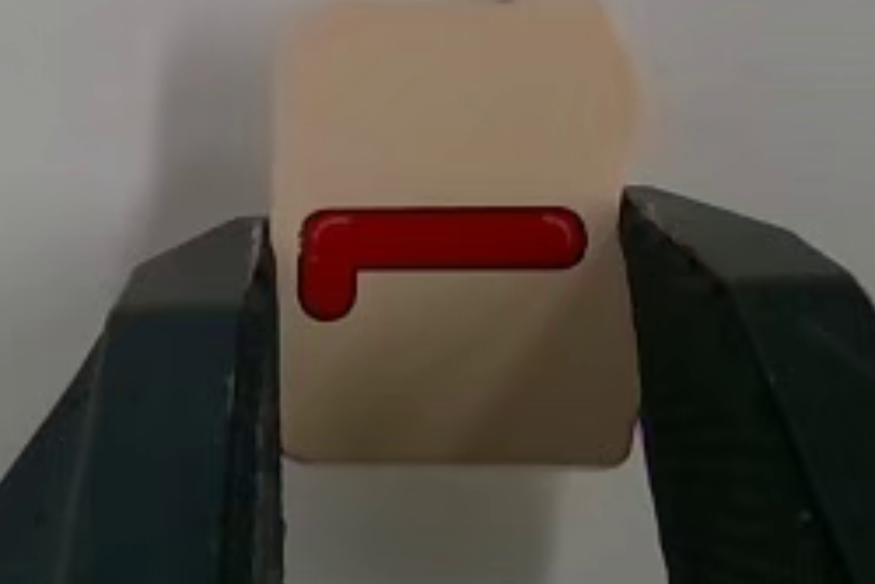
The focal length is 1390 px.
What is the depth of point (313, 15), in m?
0.108
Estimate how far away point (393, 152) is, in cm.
10.2
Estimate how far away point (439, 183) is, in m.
0.101
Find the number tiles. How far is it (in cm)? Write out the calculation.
Pixel: (460, 285)
Edges: (273, 229), (613, 233)
Span in pixels = √((613 - 273)² + (233 - 229)²) = 340 px
Physical span ≈ 2.4 cm
Depth = focal length · physical span / span in pixels = 1390 · 2.4 / 340 = 9.8 cm
